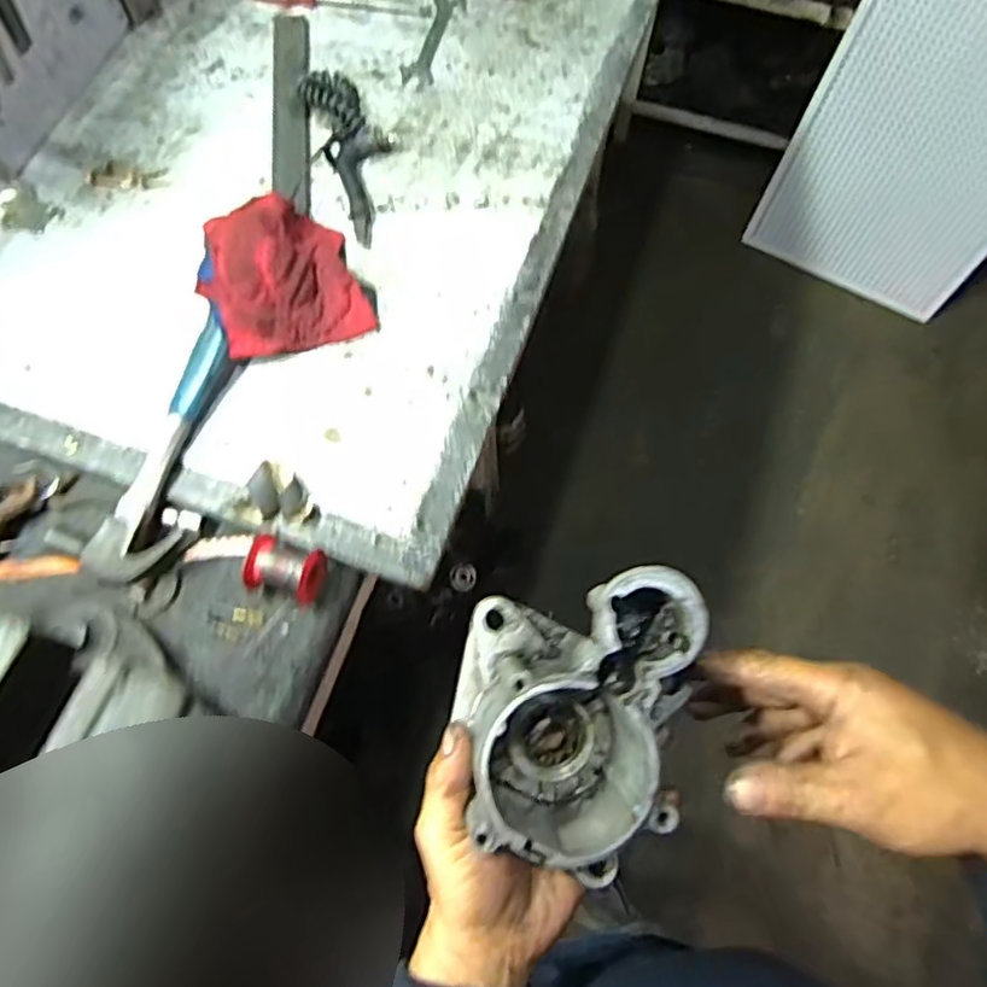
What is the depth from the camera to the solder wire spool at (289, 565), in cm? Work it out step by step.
Edges: (245, 557), (325, 580)
Physical span across the line of sight ≈ 7.3 cm
Span in the image = √((325 − 245)² + (580 − 557)²) = 83 px
Focal length ≈ 700 px
Depth = focal length × physical span / span in the image = 700 × 7.3 / 83 = 61.6 cm
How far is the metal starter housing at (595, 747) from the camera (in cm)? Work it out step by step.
Edges: (601, 583), (599, 889)
Physical span across the line of sight ≈ 16.5 cm
Span in the image = √((601 − 599)² + (889 − 583)²) = 306 px
Depth = focal length × physical span / span in the image = 700 × 16.5 / 306 = 37.7 cm
